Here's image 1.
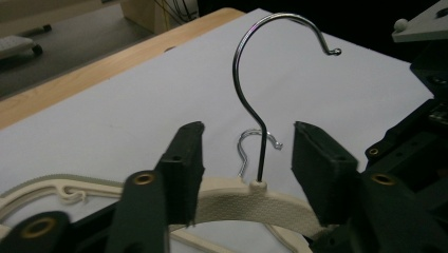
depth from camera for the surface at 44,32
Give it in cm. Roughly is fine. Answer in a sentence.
The estimated depth of the surface at 44,32 from the camera is 171 cm.
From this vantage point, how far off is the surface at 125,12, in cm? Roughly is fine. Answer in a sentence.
The camera sees the surface at 125,12 at a depth of 186 cm.
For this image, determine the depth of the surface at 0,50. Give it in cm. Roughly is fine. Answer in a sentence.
The depth of the surface at 0,50 is 134 cm.
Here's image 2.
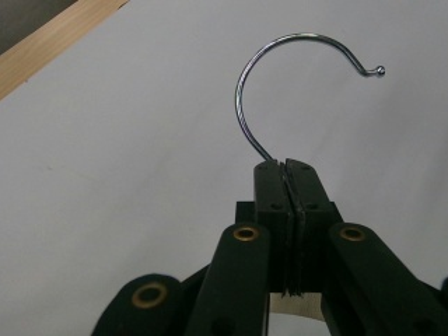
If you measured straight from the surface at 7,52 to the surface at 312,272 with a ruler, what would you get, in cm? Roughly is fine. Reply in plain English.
Straight-line distance, the surface at 7,52 to the surface at 312,272: 41 cm.
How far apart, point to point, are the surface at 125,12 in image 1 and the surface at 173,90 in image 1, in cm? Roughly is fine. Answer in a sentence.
The estimated distance from the surface at 173,90 in image 1 to the surface at 125,12 in image 1 is 189 cm.
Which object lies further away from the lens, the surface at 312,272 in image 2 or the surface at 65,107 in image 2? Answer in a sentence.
From the camera's viewpoint, the farther of the surface at 312,272 in image 2 and the surface at 65,107 in image 2 is the surface at 65,107 in image 2.
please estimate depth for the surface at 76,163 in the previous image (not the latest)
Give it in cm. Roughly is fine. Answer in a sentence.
The camera sees the surface at 76,163 in the previous image (not the latest) at a depth of 26 cm.
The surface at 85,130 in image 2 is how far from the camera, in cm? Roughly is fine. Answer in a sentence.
The range from the camera to the surface at 85,130 in image 2 is 25 cm.
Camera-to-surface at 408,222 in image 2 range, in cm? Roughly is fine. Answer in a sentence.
The depth at the surface at 408,222 in image 2 is 17 cm.
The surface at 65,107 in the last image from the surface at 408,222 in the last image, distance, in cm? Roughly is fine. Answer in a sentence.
The distance separating the surface at 65,107 in the last image and the surface at 408,222 in the last image is roughly 27 cm.
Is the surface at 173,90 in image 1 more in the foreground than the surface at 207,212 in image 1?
No
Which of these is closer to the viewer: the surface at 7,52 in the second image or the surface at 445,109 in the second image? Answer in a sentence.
Looking at the surface at 7,52 in the second image and the surface at 445,109 in the second image, what sits nearer the lens is the surface at 445,109 in the second image.
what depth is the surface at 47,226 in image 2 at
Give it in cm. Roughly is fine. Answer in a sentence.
The depth of the surface at 47,226 in image 2 is 21 cm.
